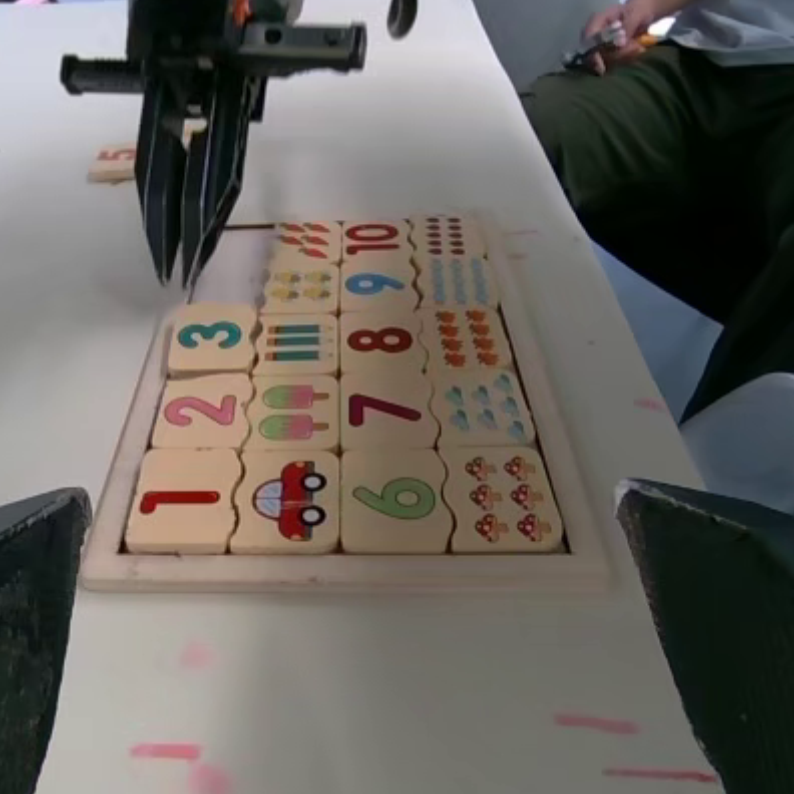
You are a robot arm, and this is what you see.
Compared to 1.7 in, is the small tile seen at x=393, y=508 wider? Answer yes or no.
no
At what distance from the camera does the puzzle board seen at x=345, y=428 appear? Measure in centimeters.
~23.5 cm
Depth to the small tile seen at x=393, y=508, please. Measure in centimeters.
~20.9 cm
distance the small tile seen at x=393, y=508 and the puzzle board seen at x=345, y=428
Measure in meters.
~0.035 m
